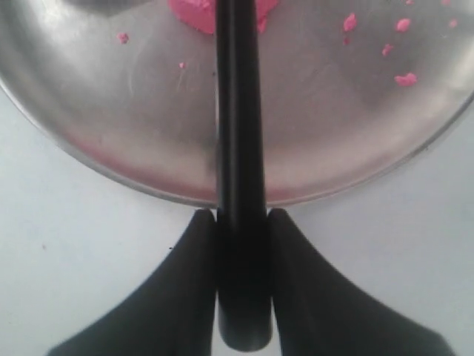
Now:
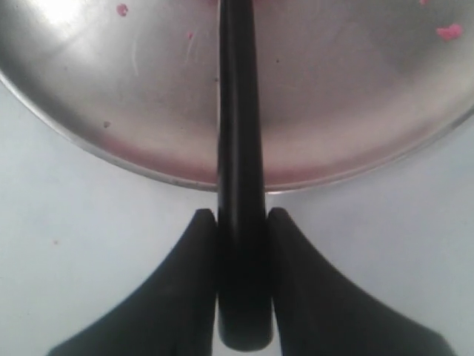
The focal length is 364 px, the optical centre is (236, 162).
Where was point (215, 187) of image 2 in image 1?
[198, 202]
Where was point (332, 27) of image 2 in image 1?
[308, 67]
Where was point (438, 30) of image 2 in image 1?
[396, 78]
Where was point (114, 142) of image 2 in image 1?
[106, 157]
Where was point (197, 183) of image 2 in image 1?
[182, 198]
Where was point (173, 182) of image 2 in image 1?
[161, 196]
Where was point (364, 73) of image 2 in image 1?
[333, 109]
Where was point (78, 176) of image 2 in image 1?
[68, 187]
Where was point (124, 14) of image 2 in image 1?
[125, 42]
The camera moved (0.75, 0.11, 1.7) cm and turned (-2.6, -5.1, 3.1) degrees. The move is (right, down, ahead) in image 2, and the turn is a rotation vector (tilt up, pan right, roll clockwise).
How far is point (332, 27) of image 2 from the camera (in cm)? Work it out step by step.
In image 1: (308, 67)
Lens distortion: small
Without the rotation = (308, 67) rotated by (2.6, 5.1, -3.1) degrees = (338, 42)
Parallax in y = 42 - 27 = 15 px
Pixels from centre = 42 - 162 = -120 px
Depth = (focal length · move down - pixels from centre · move ahead) / parallax = (364 · 0.11 - (-120) · 1.7) / 15 = (40.04 - (-204)) / 15 = 244.04 / 15 = 16.3 cm
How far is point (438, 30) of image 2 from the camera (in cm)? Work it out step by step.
In image 1: (396, 78)
Lens distortion: small
Without the rotation = (396, 78) rotated by (2.6, 5.1, -3.1) degrees = (433, 46)
Parallax in y = 46 - 30 = 16 px
Pixels from centre = 46 - 162 = -116 px
Depth = (focal length · move down - pixels from centre · move ahead) / parallax = (364 · 0.11 - (-116) · 1.7) / 16 = (40.04 - (-197.2)) / 16 = 237.24 / 16 = 14.8 cm
